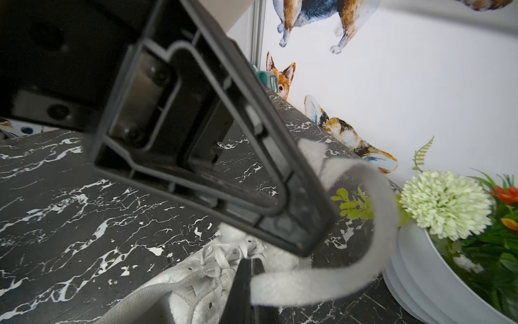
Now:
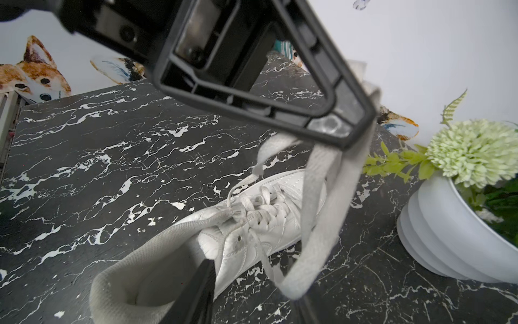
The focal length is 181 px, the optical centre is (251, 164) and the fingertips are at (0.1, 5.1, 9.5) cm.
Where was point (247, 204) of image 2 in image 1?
[221, 261]
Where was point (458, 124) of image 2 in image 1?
[427, 175]
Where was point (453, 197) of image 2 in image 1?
[428, 246]
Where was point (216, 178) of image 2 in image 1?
[198, 218]
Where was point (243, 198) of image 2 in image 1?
[217, 254]
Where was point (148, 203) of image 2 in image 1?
[123, 249]
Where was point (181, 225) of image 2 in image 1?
[150, 288]
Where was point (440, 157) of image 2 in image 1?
[412, 207]
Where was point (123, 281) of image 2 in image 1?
out of view
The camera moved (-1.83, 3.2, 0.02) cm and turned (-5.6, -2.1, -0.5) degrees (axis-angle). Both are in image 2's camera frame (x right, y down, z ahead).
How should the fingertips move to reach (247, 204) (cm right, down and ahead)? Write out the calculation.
In image 1: (221, 261)
Lens distortion: small, but non-square pixels can throw off triangulation
Depth by eye ≈ 18.5 cm
Right of the camera ≈ -0.4 cm
Down from the camera ≈ 3.8 cm
Offset = (right, down, depth) − fingertips = (-0.4, 3.8, 18.5) − (0.1, 5.1, 9.5) = (-0.5, -1.3, 9.0) cm
Between the fingers? no
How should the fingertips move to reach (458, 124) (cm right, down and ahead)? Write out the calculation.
In image 1: (427, 175)
Lens distortion: small, but non-square pixels can throw off triangulation
Depth by eye ≈ 18.2 cm
Right of the camera ≈ 20.9 cm
Down from the camera ≈ -3.7 cm
Offset = (right, down, depth) − fingertips = (20.9, -3.7, 18.2) − (0.1, 5.1, 9.5) = (20.8, -8.8, 8.7) cm
Between the fingers? no
